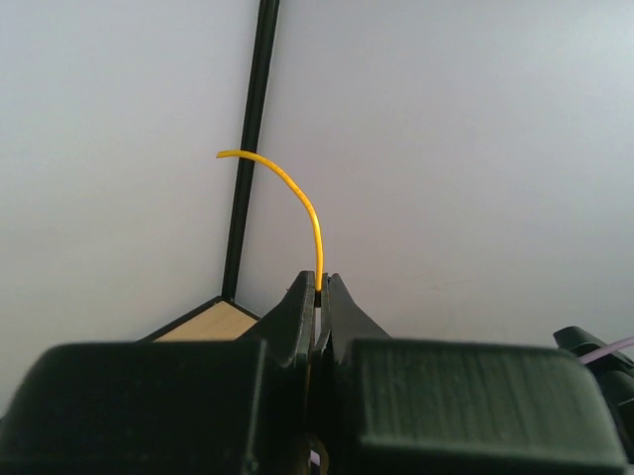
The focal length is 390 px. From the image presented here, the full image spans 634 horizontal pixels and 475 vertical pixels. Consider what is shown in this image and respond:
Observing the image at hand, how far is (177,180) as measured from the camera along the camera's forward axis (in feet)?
2.560

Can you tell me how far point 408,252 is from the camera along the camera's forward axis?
0.807 meters

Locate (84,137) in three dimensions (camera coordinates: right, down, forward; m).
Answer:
(-0.352, -0.154, 0.581)

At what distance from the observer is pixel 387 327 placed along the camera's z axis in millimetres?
878

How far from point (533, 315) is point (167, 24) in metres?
0.824

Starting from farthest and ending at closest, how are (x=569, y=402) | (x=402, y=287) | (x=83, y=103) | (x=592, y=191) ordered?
1. (x=402, y=287)
2. (x=592, y=191)
3. (x=83, y=103)
4. (x=569, y=402)

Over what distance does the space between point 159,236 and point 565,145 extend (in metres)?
0.765

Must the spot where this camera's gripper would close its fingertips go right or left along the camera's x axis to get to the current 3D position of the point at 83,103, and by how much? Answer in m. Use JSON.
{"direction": "left", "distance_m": 0.336}

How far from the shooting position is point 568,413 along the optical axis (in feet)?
0.099

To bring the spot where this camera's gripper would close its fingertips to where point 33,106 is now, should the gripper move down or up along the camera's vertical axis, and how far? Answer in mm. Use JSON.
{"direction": "up", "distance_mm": 193}

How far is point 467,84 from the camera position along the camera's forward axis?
0.672 meters

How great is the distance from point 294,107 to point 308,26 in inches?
6.32

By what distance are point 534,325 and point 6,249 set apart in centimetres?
88.6

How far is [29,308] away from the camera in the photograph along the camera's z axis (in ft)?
2.007

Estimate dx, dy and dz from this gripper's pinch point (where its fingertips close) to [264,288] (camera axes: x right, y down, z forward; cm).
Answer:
(-13.2, 11.4, 87.2)

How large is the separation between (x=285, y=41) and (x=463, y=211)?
50.7cm

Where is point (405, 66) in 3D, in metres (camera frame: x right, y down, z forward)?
(0.163, -0.317, 0.712)

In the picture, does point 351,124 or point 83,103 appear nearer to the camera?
point 83,103

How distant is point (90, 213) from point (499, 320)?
0.771 metres

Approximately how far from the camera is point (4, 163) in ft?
1.652

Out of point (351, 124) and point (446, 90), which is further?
point (351, 124)

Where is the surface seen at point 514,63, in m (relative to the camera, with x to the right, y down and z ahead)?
(0.324, -0.288, 0.631)

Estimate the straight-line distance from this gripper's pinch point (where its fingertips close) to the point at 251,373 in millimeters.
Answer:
115

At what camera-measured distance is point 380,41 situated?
28.38 inches

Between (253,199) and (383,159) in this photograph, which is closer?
(383,159)

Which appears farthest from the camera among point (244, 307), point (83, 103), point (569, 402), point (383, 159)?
point (244, 307)

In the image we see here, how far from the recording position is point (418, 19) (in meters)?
0.681
